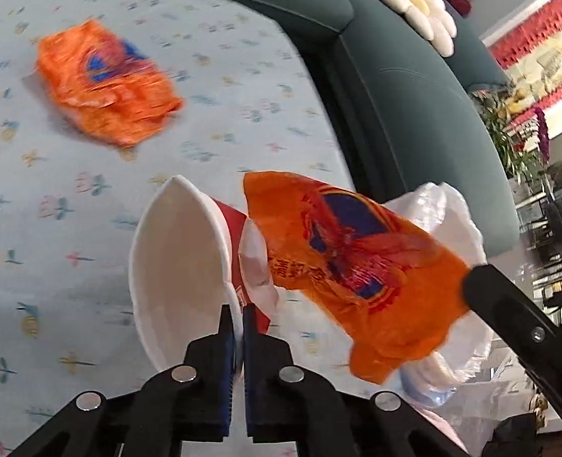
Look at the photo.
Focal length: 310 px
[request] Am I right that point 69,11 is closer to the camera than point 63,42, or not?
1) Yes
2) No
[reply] 2
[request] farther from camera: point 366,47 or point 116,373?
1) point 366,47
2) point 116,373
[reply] 1
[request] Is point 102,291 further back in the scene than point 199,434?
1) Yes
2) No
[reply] 1
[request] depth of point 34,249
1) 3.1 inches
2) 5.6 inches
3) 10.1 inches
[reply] 2
